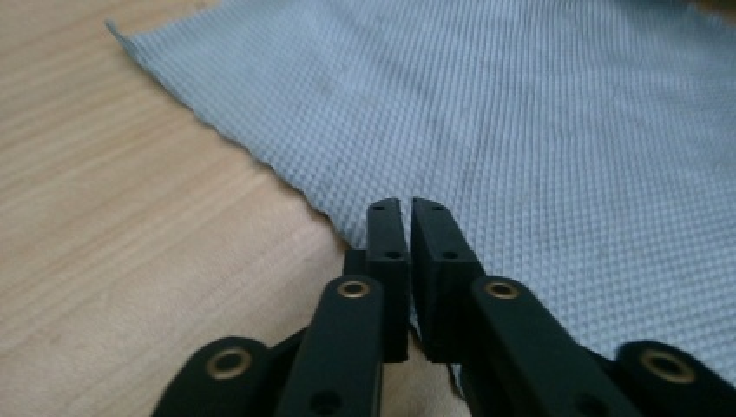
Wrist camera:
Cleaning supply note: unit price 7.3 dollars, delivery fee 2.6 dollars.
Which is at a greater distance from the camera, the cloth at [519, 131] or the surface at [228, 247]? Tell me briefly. It would be the cloth at [519, 131].
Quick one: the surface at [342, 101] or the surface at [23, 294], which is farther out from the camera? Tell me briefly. The surface at [342, 101] is farther.
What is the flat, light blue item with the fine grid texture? A cloth
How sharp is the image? The image is somewhat soft and low in resolution, with slight blur.
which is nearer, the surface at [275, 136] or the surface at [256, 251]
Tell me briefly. That's the surface at [256, 251].
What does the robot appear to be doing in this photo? It seems to be handling or getting ready to grasp a cloth lying on a table.
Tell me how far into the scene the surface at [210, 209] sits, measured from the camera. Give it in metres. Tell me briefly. I'd say 0.149 m.
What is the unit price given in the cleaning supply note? 7.3 dollars
